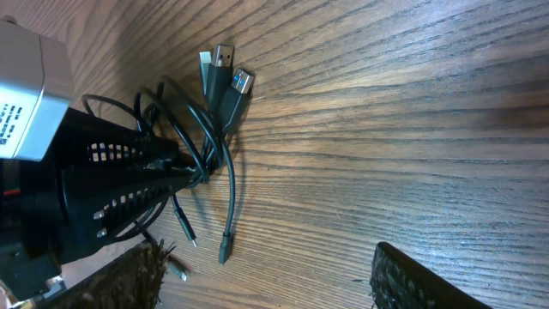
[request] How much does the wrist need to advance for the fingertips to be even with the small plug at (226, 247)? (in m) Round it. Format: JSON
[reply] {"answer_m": 0.11}
